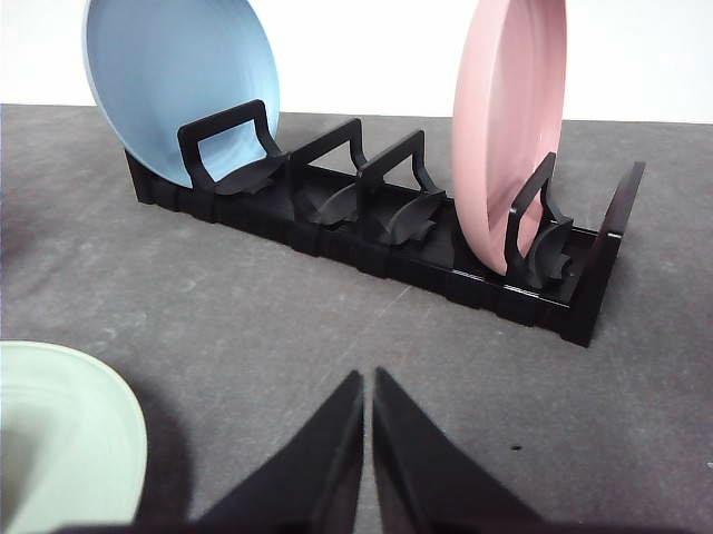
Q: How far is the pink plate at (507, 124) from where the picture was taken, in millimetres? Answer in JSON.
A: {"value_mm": 362}
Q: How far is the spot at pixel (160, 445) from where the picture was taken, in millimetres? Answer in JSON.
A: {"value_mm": 249}
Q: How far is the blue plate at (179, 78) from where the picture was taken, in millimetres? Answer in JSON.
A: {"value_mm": 453}
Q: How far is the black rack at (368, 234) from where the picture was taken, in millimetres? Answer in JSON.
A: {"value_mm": 368}
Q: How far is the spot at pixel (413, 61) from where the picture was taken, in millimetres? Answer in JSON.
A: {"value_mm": 666}
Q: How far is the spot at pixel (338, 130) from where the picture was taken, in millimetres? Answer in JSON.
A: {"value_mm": 418}
